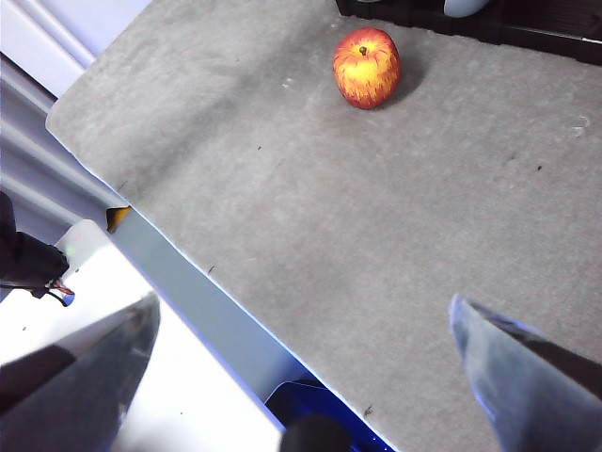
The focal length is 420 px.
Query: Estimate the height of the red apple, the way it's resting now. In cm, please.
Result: 6.4 centimetres
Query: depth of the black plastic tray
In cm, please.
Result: 39.7 centimetres
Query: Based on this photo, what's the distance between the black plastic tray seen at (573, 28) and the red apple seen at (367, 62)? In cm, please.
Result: 19.3 centimetres
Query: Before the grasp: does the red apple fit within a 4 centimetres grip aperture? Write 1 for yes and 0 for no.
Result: 0
